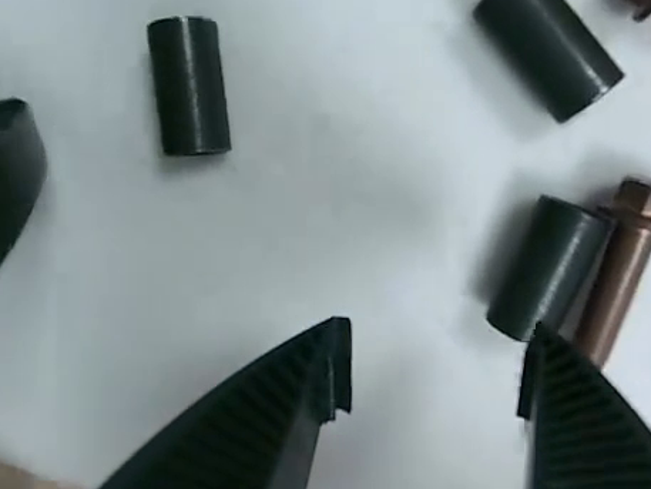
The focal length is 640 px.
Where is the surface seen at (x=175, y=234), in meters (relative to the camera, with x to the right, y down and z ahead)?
(-0.042, -0.003, 0.185)

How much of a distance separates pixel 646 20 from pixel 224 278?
12.5cm

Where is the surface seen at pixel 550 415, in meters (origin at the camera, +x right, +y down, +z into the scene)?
(0.036, 0.028, 0.100)

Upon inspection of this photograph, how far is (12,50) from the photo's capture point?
193 mm

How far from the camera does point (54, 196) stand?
0.639 feet

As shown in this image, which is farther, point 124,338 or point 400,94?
point 124,338

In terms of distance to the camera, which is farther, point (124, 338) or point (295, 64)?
point (124, 338)

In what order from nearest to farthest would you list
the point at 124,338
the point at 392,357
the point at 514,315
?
1. the point at 514,315
2. the point at 392,357
3. the point at 124,338

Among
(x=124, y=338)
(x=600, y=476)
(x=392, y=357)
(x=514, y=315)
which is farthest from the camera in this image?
(x=124, y=338)

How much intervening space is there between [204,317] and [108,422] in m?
0.05

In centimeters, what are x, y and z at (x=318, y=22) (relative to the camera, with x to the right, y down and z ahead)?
(-0.2, -5.7, 16.5)

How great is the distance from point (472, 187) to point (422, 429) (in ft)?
0.22

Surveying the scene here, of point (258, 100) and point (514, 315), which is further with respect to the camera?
point (258, 100)

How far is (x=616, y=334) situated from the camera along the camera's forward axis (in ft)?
0.48

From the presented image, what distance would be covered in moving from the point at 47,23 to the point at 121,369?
10.0cm

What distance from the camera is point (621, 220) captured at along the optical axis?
143 mm

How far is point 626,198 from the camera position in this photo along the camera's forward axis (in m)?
0.14

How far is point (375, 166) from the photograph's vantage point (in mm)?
166

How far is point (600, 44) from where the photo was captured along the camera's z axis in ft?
0.45

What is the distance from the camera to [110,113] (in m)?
0.19

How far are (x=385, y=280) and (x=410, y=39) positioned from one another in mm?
62

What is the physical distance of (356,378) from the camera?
175mm

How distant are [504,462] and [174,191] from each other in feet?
0.38
